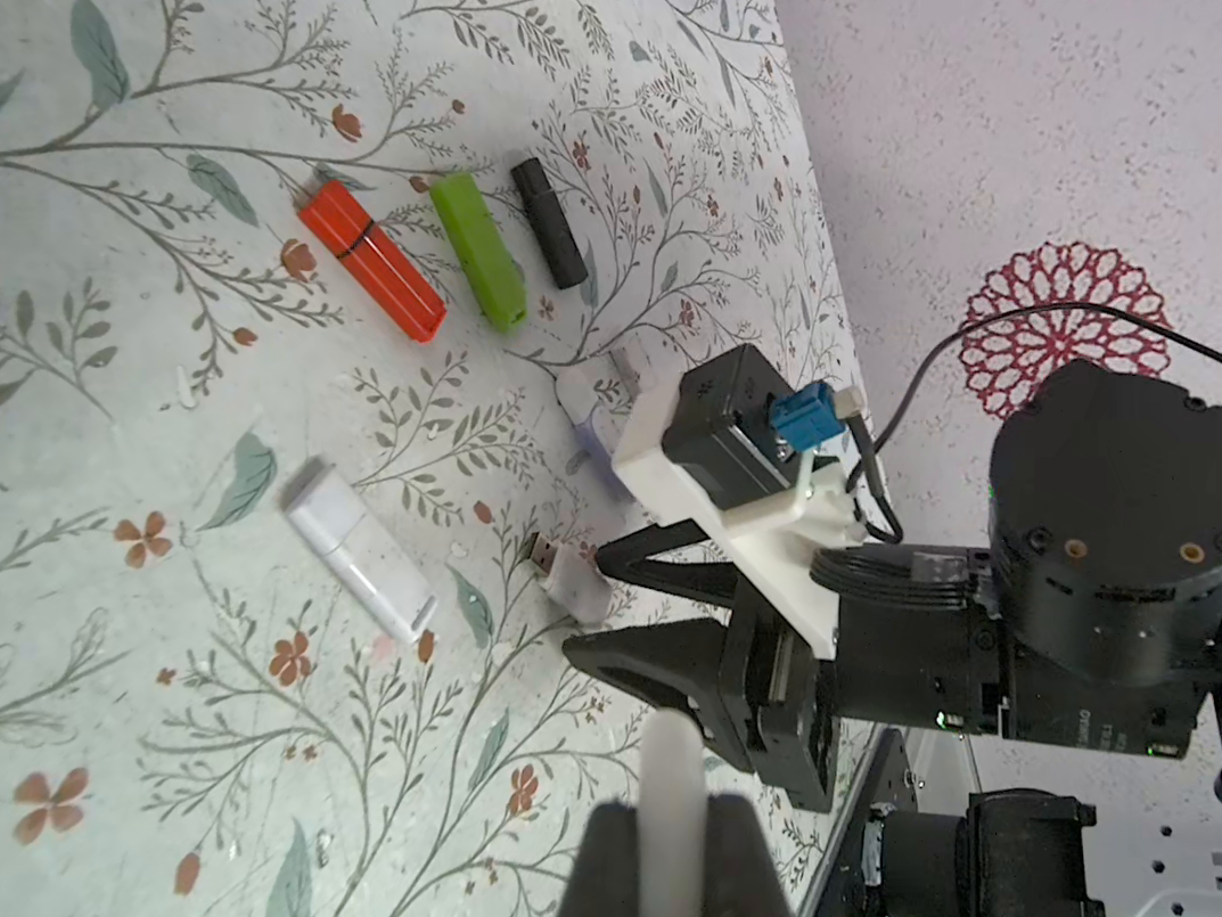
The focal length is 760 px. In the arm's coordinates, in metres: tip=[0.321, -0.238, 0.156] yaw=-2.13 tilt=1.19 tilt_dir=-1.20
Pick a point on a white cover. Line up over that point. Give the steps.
White cover: pixel (672, 792)
Going straight down, the gripper lands at: (142, 787)
Gap right in the image ≈ -0.010 m, after correcting for the viewing angle (in raw pixels, the point is right of the landing spot)
Gap up in the image ≈ 0.005 m
Image right, in the arm's axes = (cos(yaw), sin(yaw)) = (cos(-2.13), sin(-2.13)) = (-0.531, -0.848)
Image up, in the arm's axes = (-sin(yaw), cos(yaw)) = (0.848, -0.531)
Move = gap right × image right + gap up × image up = -0.010 × (-0.531, -0.848) + 0.005 × (0.848, -0.531) = (0.010, 0.006) m
Goal = tip + move = (0.321, -0.238) + (0.010, 0.006) = (0.331, -0.232) m
Distance to move = √(0.010² + 0.006²) = 0.012 m
Lined up before moving (within 0.02 m)? 0.012 < 0.02, so yes
